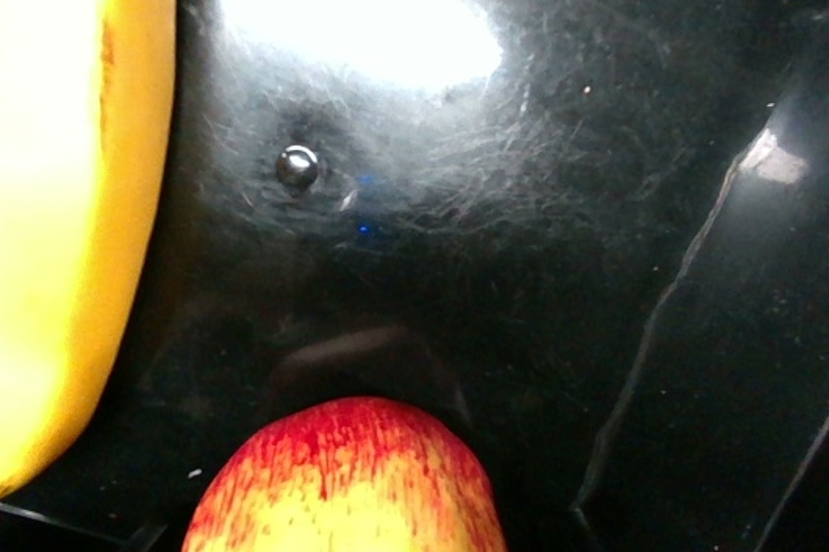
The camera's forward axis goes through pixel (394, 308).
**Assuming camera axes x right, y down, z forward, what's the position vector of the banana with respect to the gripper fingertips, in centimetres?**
(-4.6, -9.7, -6.5)

